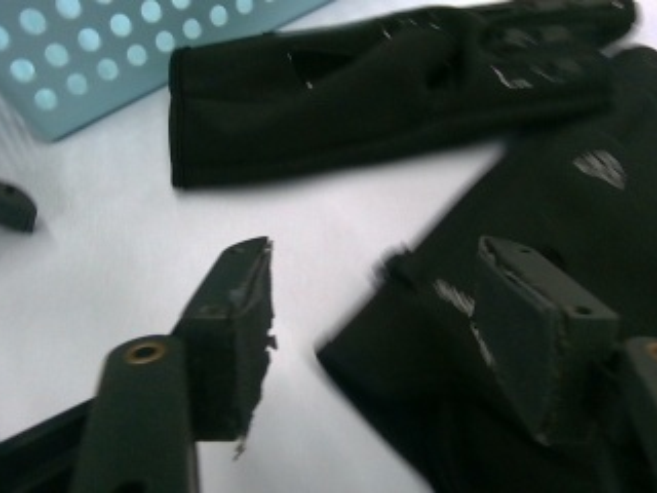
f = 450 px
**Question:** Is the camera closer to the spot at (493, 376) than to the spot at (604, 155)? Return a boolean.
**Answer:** true

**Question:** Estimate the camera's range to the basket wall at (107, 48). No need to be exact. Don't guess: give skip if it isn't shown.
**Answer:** 199mm

